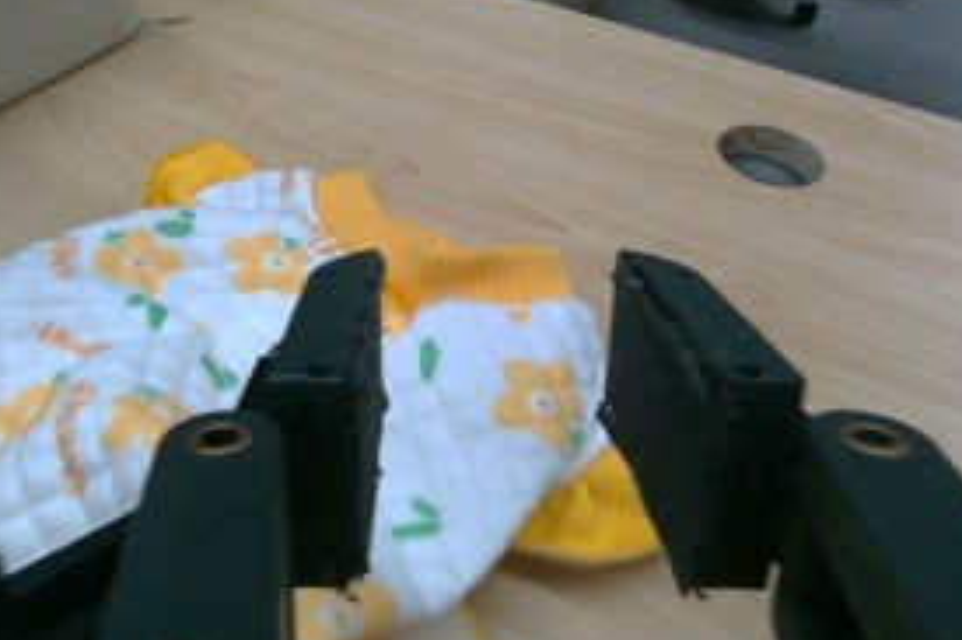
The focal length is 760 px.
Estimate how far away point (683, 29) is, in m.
1.61
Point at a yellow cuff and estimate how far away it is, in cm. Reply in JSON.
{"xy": [589, 529], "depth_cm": 21.2}
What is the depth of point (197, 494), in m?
0.06
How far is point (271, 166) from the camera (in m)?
0.34
